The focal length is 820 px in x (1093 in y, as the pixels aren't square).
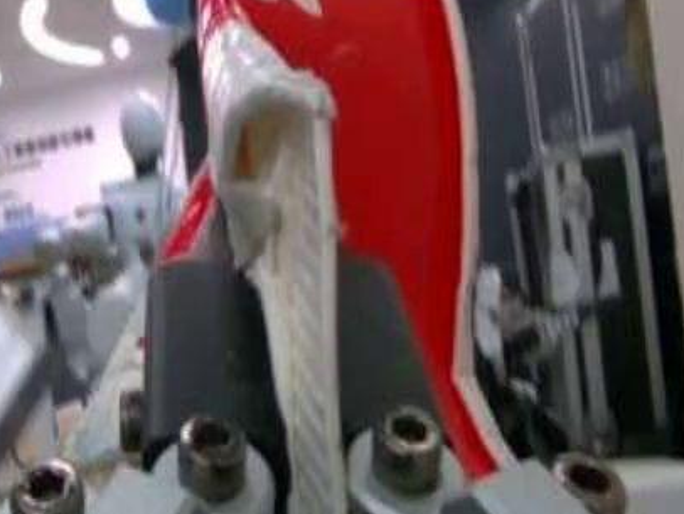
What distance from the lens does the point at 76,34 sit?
6.123 m

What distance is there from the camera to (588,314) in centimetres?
230.2

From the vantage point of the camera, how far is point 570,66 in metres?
3.316

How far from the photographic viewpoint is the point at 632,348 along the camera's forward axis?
2.274 meters

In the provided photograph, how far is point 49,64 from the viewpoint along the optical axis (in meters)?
6.104

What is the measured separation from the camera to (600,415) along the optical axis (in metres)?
2.292
